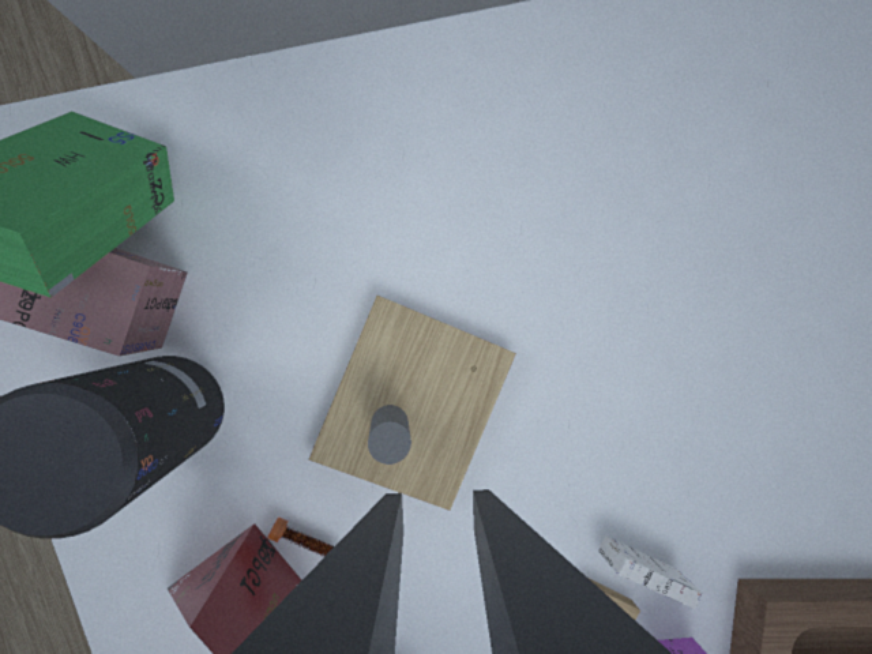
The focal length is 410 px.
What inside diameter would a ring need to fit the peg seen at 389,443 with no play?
27 mm.
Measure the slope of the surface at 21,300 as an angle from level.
0°.
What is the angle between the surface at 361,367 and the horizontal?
0°.
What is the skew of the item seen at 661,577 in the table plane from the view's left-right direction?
27°.
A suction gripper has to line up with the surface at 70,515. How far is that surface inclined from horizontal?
0°.
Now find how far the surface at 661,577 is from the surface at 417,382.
238 mm.
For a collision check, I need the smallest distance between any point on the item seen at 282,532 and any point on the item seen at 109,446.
74 mm.
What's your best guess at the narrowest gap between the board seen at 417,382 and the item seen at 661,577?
133 mm.
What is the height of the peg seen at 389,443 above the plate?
44 mm.
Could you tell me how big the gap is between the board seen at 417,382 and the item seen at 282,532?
50 mm.
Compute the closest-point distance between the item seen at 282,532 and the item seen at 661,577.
211 mm.
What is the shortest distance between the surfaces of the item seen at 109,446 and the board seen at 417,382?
67 mm.
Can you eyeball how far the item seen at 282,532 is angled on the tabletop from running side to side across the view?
28°.
